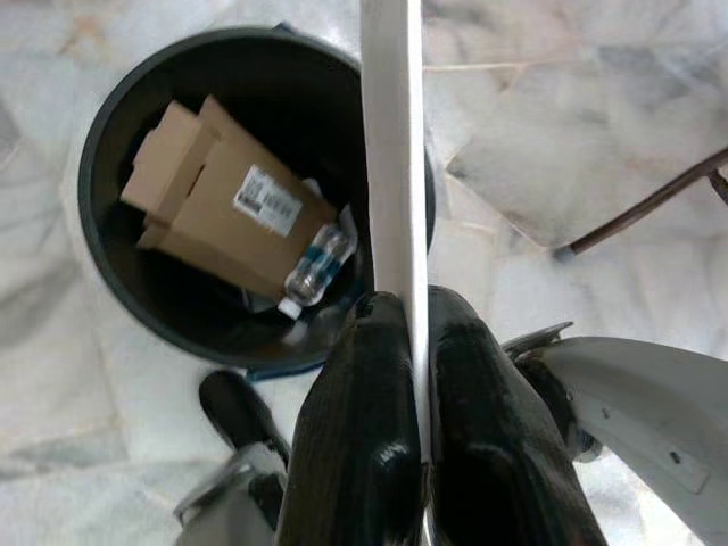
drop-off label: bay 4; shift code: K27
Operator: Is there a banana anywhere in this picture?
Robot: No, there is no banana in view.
Operator: How far away does pixel <636, 96> sit from the point where this was shot in cm?
Robot: approximately 84.8 cm
Operator: Quick one: depth of the brown cardboard box @ <217, 205> in cm?
Robot: approximately 47.4 cm
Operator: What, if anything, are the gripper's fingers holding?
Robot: They are holding a long, thin white strip.
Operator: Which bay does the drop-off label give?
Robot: Bay 4
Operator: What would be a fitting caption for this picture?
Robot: A gripper holds a long white strip beside a black bin with a cardboard box and a plastic bottle inside.
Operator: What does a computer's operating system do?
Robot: It manages the computer's hardware and lets other programs run on it.
